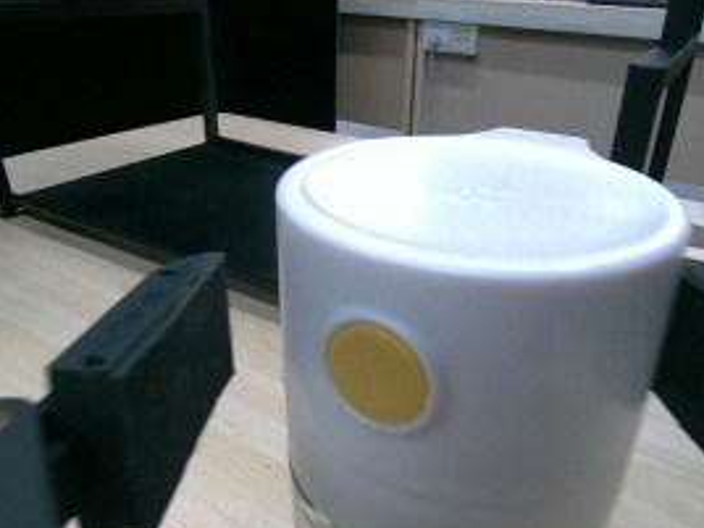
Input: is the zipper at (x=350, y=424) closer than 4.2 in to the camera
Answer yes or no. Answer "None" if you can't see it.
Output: None
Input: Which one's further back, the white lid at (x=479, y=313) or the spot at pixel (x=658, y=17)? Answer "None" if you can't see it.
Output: the spot at pixel (x=658, y=17)
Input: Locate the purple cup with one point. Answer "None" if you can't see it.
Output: None
